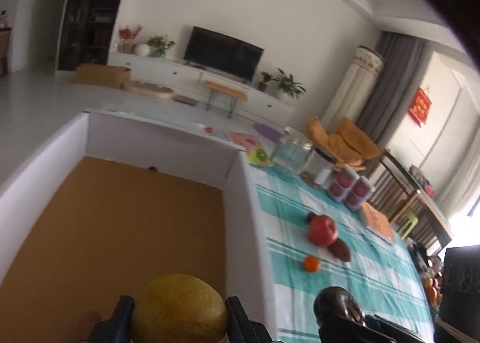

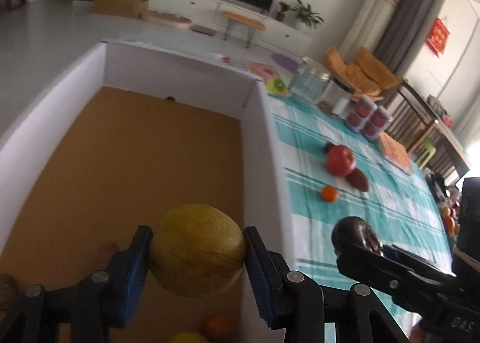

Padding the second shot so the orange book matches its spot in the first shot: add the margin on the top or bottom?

top

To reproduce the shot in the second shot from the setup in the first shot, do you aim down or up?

down

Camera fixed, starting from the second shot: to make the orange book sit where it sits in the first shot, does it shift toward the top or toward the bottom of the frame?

toward the bottom

